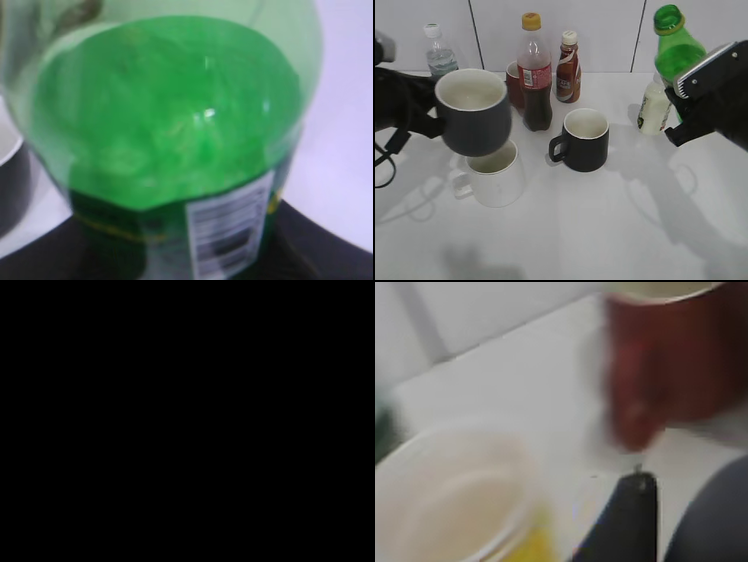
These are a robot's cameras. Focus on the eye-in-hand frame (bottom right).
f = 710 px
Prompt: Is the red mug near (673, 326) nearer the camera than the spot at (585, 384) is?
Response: Yes.

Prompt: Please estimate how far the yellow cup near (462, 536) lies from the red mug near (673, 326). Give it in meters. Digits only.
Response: 0.128

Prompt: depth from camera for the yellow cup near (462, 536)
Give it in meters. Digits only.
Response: 0.293

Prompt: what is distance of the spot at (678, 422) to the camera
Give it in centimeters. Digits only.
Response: 37.6

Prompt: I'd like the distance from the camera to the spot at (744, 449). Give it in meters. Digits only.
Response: 0.353

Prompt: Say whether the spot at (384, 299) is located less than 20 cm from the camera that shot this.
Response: No.

